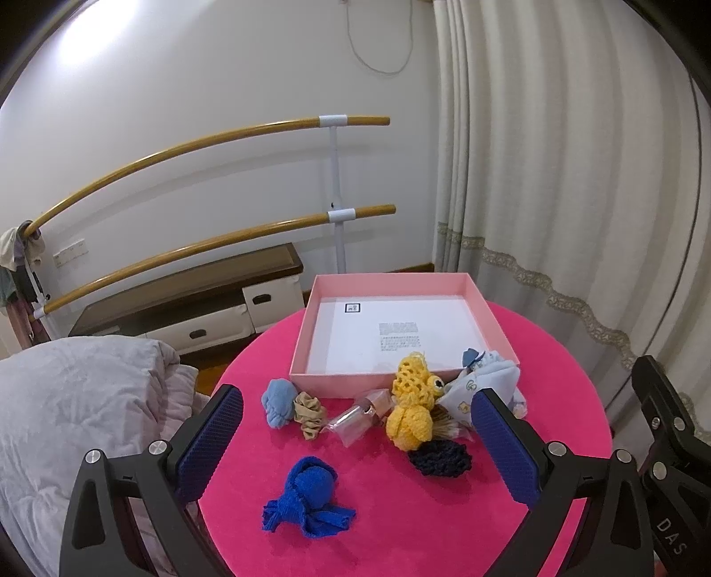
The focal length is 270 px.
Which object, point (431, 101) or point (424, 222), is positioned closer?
point (431, 101)

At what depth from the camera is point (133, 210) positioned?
1.10m

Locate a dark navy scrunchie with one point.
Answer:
[440, 460]

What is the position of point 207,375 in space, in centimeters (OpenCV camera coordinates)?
(-79.1, 35.9, 130.0)

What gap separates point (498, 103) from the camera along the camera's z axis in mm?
936

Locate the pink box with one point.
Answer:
(402, 337)

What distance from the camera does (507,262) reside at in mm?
1340

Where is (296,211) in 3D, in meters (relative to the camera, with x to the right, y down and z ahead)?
(-0.342, -0.565, 1.519)

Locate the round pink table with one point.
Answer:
(556, 400)

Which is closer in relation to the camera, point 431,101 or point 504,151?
point 504,151

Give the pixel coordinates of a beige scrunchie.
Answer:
(310, 413)

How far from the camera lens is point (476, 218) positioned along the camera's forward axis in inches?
57.07

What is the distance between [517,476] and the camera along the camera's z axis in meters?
0.06

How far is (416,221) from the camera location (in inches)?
73.46

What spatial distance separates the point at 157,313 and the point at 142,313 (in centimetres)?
9.2

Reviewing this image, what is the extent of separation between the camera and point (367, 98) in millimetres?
1274

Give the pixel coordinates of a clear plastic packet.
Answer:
(360, 415)

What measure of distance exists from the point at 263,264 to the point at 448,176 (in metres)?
1.26

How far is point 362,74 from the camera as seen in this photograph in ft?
3.86

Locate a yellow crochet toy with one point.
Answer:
[411,409]

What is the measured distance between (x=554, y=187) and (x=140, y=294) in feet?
7.18

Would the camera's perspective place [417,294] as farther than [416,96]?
No

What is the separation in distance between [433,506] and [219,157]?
1.61m
